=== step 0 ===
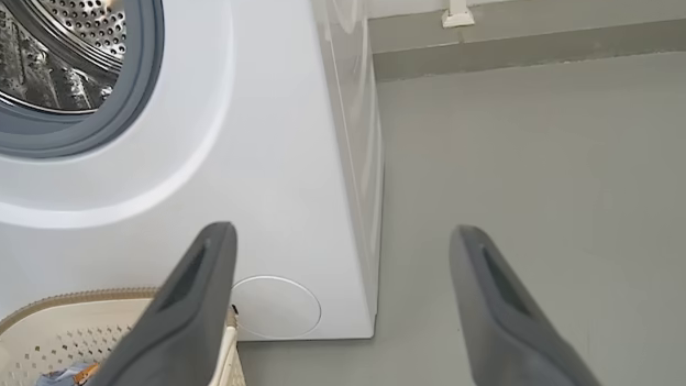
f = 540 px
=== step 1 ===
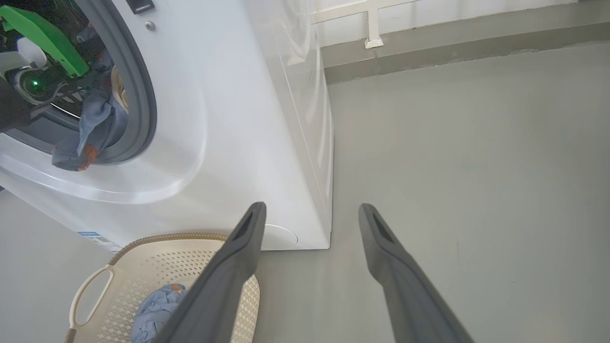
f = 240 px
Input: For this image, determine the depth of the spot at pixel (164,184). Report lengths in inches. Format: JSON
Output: {"result_in": 14.5}
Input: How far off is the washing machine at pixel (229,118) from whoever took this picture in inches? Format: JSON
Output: {"result_in": 9.6}
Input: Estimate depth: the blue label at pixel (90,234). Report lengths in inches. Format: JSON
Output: {"result_in": 20.2}
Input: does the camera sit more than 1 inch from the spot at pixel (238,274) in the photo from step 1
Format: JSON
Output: {"result": true}
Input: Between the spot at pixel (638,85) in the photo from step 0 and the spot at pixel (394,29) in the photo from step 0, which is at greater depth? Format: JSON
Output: {"result": "spot at pixel (394,29) in the photo from step 0"}
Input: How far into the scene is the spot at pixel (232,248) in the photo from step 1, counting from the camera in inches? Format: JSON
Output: {"result_in": 3.0}
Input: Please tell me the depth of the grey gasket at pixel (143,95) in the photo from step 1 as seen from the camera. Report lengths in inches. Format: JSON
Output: {"result_in": 9.9}
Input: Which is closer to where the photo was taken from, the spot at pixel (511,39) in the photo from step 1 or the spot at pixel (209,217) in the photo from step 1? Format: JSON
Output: {"result": "spot at pixel (209,217) in the photo from step 1"}
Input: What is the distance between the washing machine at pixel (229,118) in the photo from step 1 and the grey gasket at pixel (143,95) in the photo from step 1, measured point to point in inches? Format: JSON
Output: {"result_in": 3.9}
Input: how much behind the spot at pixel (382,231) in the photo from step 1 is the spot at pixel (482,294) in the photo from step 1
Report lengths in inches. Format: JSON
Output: {"result_in": 10.7}
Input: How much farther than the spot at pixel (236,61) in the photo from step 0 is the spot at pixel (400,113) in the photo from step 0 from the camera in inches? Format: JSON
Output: {"result_in": 25.4}
